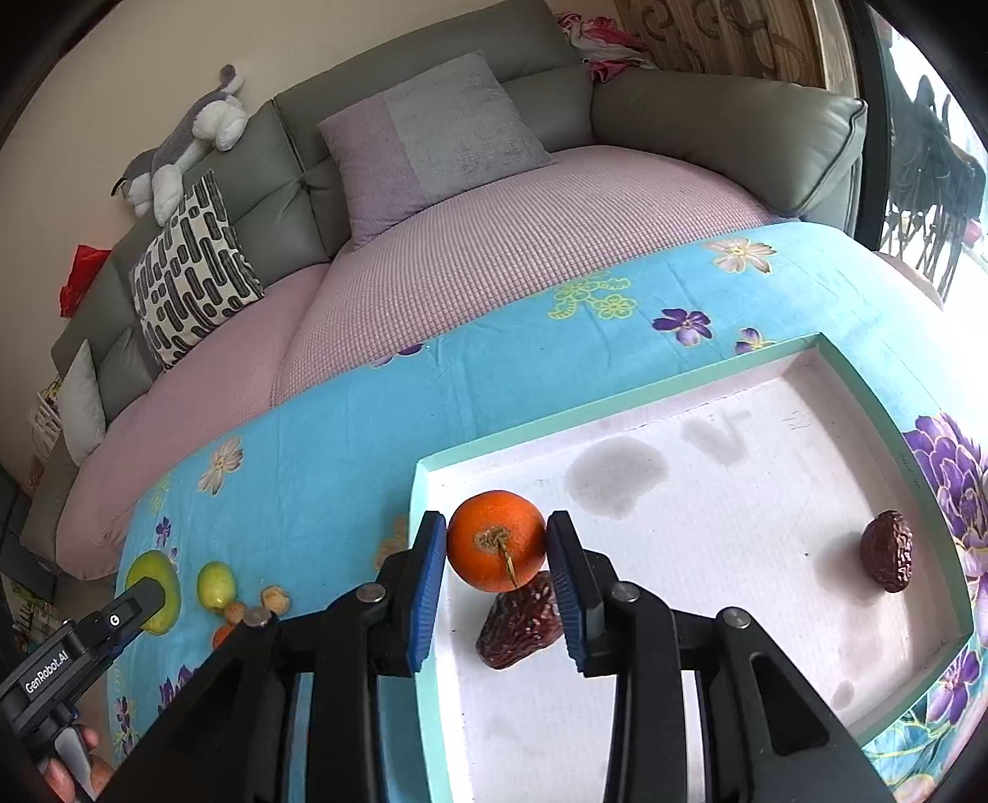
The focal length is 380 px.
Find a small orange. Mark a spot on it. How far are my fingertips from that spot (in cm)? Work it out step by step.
Where the fingertips would meet: at (495, 529), depth: about 12.9 cm
Small orange: at (495, 536), depth: about 11.5 cm
Forward = object depth - fingertip depth = 11.5 - 12.9 = -1.4 cm
Right of the fingertips: about 0.0 cm
Down from the fingertips: about -0.2 cm
Distance = sqrt(forward^2 + right^2 + down^2) = sqrt((-1.4)^2 + 0.0^2 + (-0.2)^2) = 1.4 cm
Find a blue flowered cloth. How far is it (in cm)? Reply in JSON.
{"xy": [300, 497], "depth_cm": 29.2}
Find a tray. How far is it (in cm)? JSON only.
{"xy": [735, 480], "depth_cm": 18.3}
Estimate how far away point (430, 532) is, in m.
0.109
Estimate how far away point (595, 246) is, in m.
0.381
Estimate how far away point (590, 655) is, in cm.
6.6
